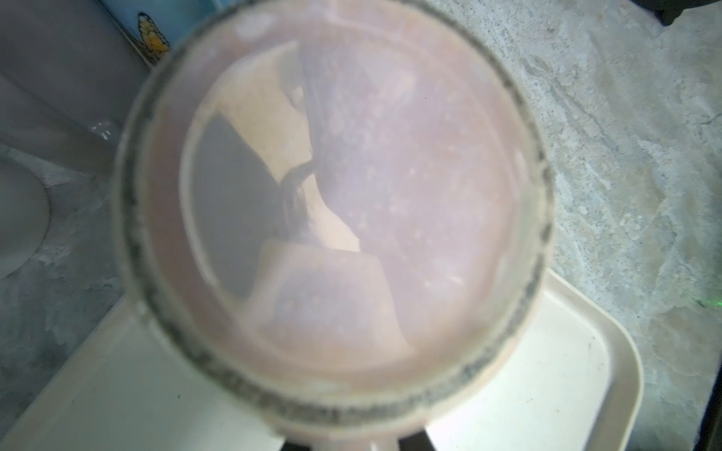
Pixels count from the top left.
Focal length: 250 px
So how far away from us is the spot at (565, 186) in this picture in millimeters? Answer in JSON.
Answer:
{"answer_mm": 184}
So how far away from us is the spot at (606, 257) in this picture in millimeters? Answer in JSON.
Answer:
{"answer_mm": 178}
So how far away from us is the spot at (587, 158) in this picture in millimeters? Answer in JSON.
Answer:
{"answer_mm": 190}
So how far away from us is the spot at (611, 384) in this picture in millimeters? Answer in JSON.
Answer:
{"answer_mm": 159}
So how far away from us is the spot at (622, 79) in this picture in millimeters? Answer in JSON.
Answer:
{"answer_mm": 206}
